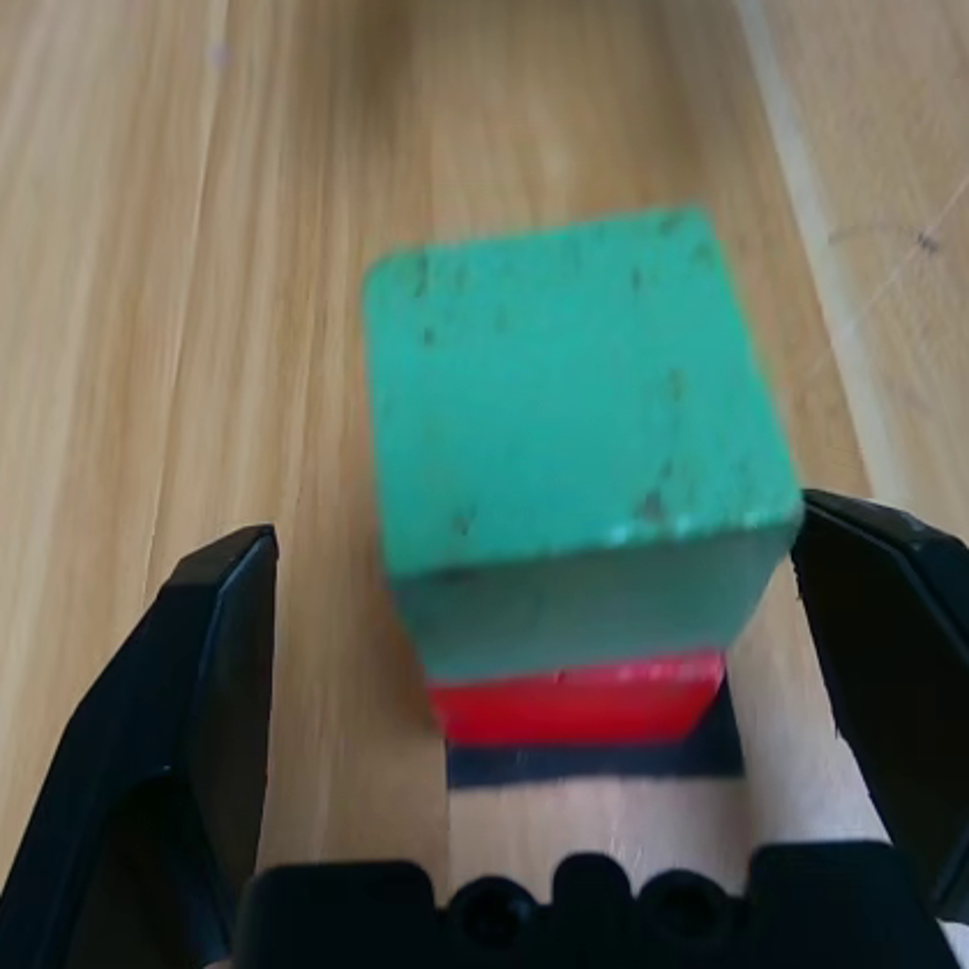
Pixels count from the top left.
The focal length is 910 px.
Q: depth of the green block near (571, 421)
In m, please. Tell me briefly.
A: The z-distance from the camera to the green block near (571, 421) is 0.090 m.
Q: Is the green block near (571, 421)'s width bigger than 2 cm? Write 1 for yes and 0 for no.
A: 1
